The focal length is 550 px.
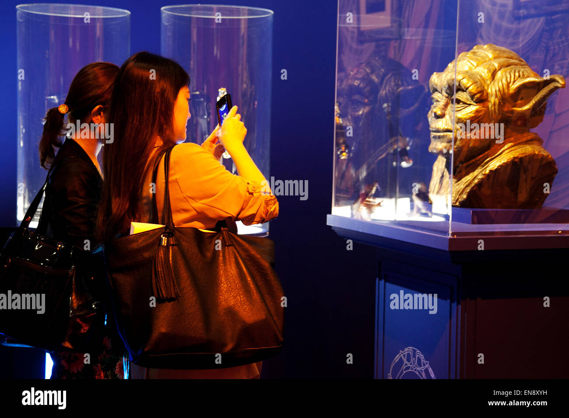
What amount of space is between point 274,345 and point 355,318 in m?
2.40

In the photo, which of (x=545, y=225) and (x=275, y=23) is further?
(x=275, y=23)

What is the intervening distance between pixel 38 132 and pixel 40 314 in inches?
60.0

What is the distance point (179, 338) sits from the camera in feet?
4.20

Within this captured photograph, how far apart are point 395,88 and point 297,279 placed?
1.53 m

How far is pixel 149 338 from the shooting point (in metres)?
1.27

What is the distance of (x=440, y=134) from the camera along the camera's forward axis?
2.08 meters

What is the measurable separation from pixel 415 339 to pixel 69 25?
220 centimetres

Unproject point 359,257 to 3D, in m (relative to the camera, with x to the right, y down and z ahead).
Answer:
(0.49, 0.32, 3.65)

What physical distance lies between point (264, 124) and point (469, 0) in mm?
1187

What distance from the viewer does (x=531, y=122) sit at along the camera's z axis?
2229 mm

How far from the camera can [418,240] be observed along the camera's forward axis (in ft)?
6.46

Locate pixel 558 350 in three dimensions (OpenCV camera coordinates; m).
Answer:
(1.02, 0.53, 2.07)

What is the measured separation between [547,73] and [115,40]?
205 centimetres

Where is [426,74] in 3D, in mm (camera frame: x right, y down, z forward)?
(560, -531, 2178)

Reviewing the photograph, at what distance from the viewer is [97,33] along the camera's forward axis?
2.79 metres

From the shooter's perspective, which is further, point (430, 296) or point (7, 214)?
point (7, 214)

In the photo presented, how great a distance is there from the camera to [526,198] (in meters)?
2.20

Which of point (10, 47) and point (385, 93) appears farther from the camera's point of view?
point (10, 47)

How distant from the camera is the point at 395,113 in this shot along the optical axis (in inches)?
95.3

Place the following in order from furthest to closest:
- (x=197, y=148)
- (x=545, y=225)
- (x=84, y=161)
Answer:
(x=545, y=225) → (x=84, y=161) → (x=197, y=148)

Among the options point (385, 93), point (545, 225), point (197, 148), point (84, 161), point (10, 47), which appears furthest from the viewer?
point (10, 47)

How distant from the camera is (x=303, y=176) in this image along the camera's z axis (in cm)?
351
